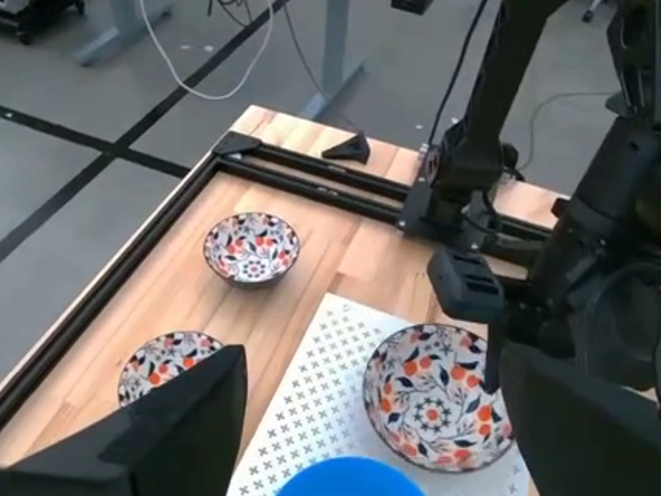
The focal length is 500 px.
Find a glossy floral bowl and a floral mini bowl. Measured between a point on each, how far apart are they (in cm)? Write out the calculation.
Glossy floral bowl: pixel (441, 425), depth ≈ 42.2 cm
Floral mini bowl: pixel (172, 351), depth ≈ 56.1 cm
Gap across the image ≈ 27.5 cm
Depth gap = 56.1 - 42.2 = 13.9 cm
Straight-line distance = √(gap across the image² + depth gap²) = √(27.5² + 13.9²) = 30.8 cm
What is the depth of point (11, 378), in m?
0.551
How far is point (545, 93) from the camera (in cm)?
273.5
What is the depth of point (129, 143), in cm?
226.1
